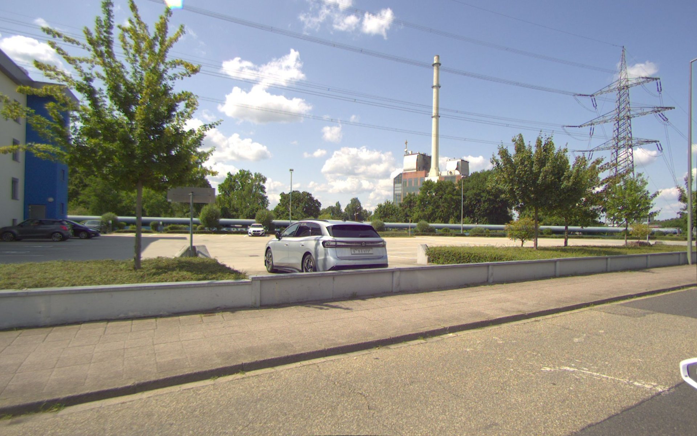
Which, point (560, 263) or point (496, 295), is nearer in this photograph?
point (496, 295)

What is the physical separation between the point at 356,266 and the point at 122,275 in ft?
14.3

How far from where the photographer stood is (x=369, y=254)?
8.16m

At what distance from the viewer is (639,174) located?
19974 mm

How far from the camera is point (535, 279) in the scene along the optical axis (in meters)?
9.69

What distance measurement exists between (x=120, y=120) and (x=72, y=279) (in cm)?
331

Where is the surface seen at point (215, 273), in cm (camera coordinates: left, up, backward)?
(230, -86, -605)

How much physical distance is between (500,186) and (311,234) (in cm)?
839

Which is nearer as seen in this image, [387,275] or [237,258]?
[387,275]

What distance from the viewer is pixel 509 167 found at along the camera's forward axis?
1248 cm

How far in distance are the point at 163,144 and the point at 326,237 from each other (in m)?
3.63

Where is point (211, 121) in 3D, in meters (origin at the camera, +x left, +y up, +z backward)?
(3.00, 2.04, -7.67)

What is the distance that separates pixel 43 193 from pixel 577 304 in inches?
1575

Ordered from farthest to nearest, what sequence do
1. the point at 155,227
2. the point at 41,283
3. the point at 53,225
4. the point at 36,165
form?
the point at 155,227 > the point at 36,165 > the point at 53,225 > the point at 41,283

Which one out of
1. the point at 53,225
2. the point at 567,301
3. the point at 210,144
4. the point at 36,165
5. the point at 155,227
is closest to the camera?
the point at 567,301

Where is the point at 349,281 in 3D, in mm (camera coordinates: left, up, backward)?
(28, -1167, -7172)

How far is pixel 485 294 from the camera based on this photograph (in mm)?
7650

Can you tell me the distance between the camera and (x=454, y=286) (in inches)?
320

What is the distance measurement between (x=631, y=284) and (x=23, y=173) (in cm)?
4192

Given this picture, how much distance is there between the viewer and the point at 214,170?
29.8 ft

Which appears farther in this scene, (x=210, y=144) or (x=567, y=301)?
(x=210, y=144)

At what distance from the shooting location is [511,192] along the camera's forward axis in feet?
43.3

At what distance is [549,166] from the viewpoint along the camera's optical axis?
12008 mm
